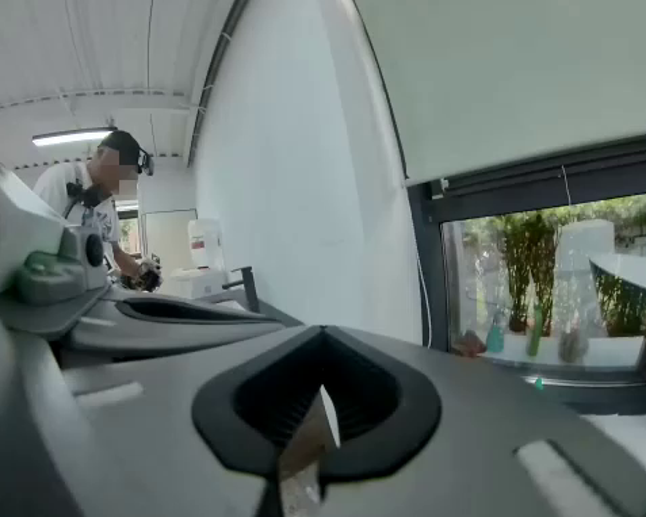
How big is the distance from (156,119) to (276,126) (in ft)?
9.955

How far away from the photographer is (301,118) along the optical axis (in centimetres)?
50.2

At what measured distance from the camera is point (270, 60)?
58.5cm

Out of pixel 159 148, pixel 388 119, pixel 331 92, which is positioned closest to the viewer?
pixel 331 92

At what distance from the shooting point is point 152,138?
2.414 m

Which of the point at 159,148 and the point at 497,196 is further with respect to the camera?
the point at 159,148

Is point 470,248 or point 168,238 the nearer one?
point 470,248

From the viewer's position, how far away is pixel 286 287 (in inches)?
29.27

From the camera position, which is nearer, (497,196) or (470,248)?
(497,196)

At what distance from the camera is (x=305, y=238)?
23.16 inches

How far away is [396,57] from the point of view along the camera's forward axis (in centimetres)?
39.1

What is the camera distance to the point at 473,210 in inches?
17.80

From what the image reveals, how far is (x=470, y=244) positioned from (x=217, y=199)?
69.02 inches

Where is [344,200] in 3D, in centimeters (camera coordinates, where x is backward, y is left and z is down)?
(-43.7, -4.9, -12.7)

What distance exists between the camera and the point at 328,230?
50.1cm

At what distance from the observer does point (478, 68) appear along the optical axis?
25.5cm

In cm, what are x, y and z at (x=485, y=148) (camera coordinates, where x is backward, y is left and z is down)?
(-31.5, -33.9, -21.6)

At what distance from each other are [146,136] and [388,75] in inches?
151.25

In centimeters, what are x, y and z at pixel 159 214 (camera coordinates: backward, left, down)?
(-297.9, 291.1, -69.6)

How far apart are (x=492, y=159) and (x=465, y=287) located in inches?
18.98

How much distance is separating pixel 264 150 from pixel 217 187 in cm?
102.6

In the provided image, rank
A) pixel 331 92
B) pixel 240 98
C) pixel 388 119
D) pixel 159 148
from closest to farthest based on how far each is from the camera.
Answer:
pixel 331 92 < pixel 388 119 < pixel 240 98 < pixel 159 148

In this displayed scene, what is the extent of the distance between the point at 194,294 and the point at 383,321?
5.047 ft
